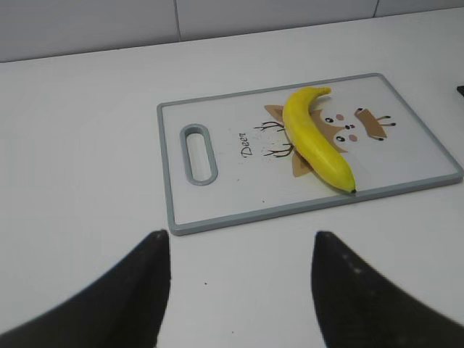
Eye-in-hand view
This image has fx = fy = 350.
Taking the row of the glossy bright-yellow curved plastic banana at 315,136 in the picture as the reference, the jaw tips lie below it.
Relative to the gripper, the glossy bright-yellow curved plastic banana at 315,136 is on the right.
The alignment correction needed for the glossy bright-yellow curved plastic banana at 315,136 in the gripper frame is 10cm to the right and 5cm down.
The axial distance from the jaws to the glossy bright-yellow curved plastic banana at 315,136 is 32cm.
